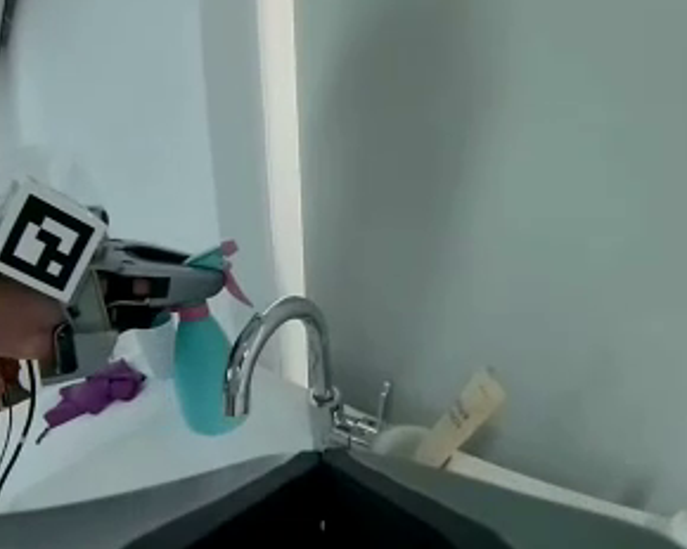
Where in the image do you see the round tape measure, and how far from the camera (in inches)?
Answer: Round tape measure not found
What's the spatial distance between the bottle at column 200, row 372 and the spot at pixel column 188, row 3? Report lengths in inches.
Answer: 22.0
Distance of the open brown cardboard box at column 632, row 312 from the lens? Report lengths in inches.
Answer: Open brown cardboard box not visible
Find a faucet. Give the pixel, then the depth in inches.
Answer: column 318, row 349, 15.0 inches
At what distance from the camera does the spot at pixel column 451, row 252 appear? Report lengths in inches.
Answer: 19.5
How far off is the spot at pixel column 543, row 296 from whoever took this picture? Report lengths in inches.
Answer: 17.0
